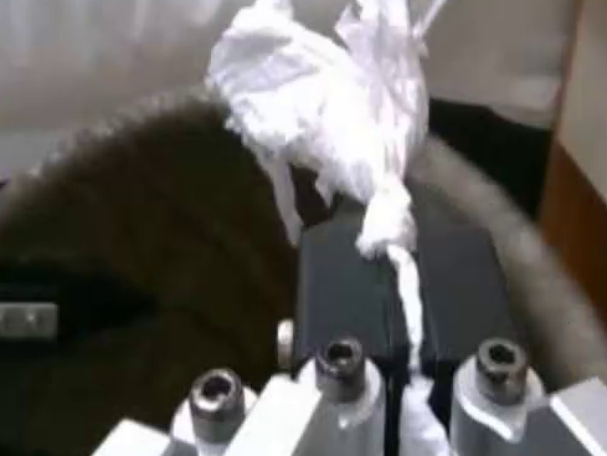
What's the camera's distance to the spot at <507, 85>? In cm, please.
63.7 cm

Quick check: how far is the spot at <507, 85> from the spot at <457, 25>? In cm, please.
8.3 cm

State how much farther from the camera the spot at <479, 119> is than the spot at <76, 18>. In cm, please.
10.6 cm

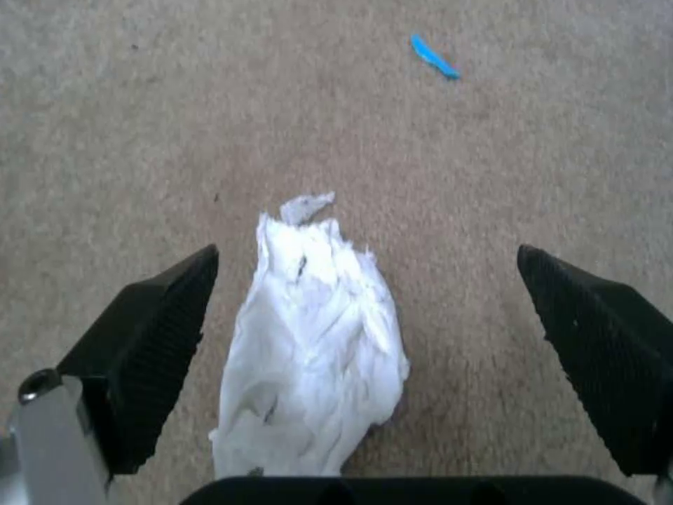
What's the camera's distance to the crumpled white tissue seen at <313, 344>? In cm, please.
13.6 cm

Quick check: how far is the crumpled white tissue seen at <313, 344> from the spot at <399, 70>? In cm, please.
16.9 cm

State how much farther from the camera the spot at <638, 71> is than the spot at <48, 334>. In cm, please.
10.1 cm

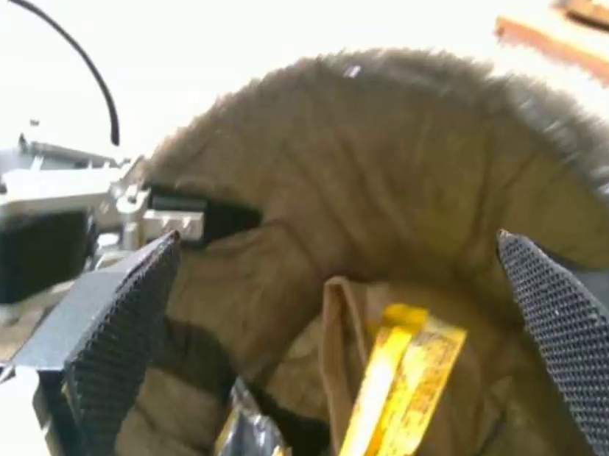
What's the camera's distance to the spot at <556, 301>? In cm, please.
9.3 cm

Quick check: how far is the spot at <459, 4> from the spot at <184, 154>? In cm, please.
50.3 cm

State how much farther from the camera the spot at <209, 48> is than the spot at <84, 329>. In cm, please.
43.0 cm

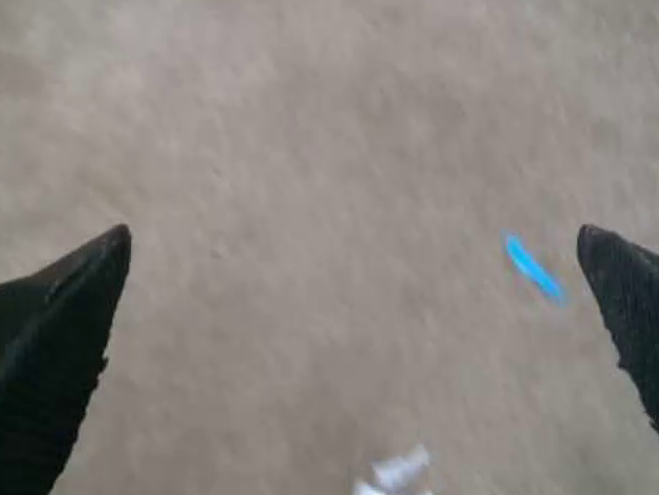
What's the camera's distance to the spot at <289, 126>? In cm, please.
39.4 cm

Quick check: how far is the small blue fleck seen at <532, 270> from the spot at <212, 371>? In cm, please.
20.7 cm

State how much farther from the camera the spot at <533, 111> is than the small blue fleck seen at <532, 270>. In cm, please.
7.1 cm

